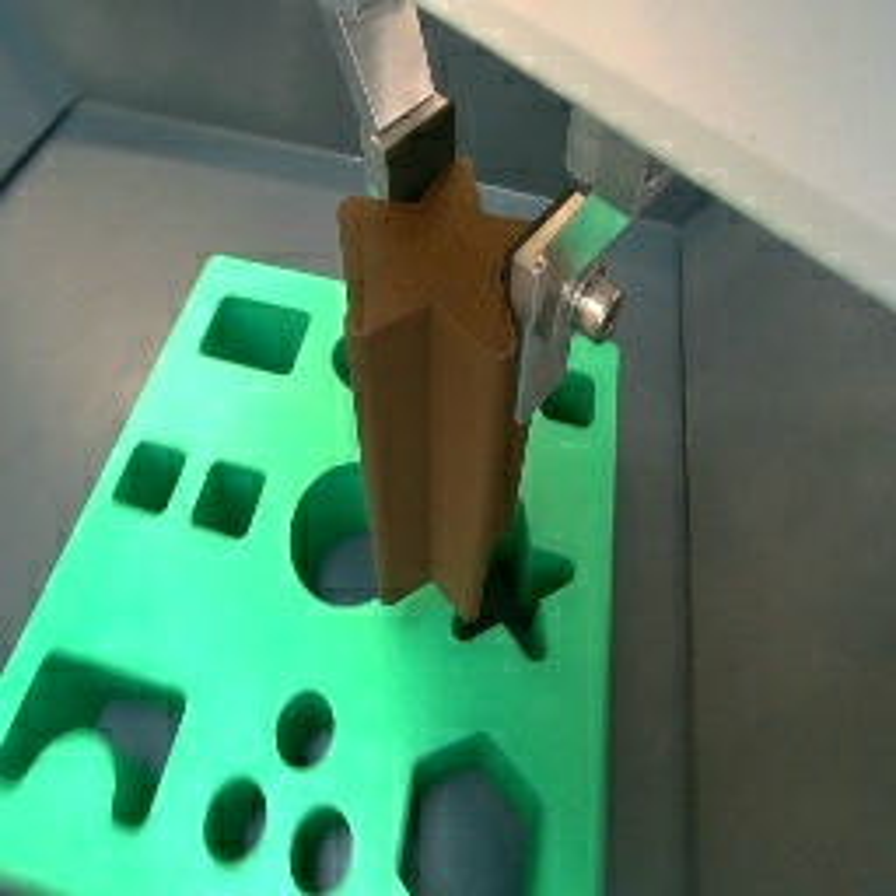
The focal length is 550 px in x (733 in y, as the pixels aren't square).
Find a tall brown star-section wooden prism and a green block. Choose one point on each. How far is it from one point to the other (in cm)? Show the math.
Tall brown star-section wooden prism: at (432, 341), depth ≈ 11.8 cm
Green block: at (295, 722), depth ≈ 21.6 cm
Gap in the image plane ≈ 11.3 cm
Depth gap = 21.6 - 11.8 = 9.8 cm
Distance = √(gap in the image plane² + depth gap²) = √(11.3² + 9.8²) = 15.0 cm
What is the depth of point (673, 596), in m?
0.279
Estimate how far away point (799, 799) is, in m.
0.204
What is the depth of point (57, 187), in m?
0.414
